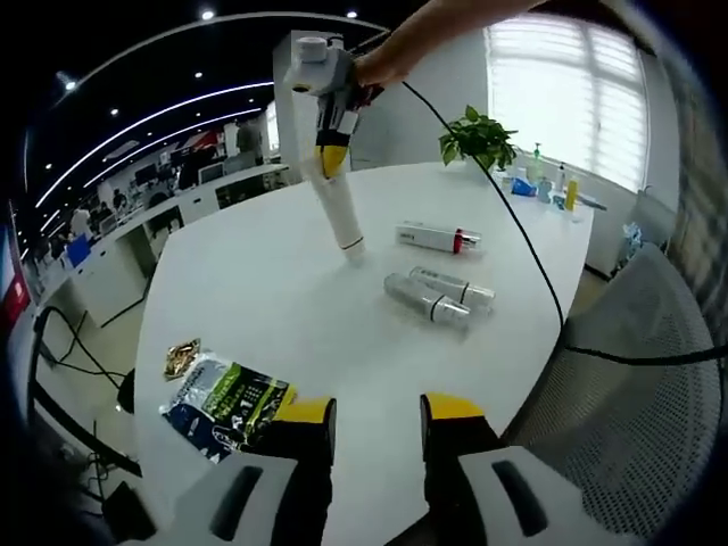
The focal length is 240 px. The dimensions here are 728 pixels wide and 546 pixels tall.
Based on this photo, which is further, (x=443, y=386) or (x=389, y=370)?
(x=389, y=370)

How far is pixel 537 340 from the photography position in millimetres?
245

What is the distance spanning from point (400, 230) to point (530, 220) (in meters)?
0.443

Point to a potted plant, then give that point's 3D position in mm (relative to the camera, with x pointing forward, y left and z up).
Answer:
(478,137), at (828, -451, 661)

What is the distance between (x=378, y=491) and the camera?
5.39 inches

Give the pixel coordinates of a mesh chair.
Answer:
[628,425]

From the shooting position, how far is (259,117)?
409.1 centimetres

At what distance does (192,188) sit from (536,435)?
3.360m

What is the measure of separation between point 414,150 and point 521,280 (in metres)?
2.892

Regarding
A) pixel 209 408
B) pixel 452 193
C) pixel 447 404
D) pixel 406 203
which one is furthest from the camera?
pixel 452 193

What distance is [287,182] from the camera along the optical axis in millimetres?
2351

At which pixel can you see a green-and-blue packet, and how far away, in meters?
(222,398), 0.200 meters

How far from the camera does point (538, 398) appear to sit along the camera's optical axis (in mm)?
185

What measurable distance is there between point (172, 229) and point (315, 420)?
3.460 meters

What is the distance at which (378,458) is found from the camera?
0.162m

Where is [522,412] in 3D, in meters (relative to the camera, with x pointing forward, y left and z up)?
(0.178, -0.143, -0.120)

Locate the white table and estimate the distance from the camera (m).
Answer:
(262, 307), 0.324 m

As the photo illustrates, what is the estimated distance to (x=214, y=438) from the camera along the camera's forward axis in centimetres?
16.2

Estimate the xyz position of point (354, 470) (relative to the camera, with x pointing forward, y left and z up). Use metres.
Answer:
(0.153, 0.017, -0.147)

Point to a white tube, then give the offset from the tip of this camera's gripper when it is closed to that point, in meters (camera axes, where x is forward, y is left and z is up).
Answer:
(339, 212), offset (0.215, 0.050, 0.163)

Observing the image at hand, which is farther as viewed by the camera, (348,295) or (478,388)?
(348,295)

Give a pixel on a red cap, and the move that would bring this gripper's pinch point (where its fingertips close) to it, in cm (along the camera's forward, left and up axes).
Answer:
[458,241], offset (27.9, -15.1, 13.3)

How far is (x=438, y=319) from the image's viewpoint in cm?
27.7
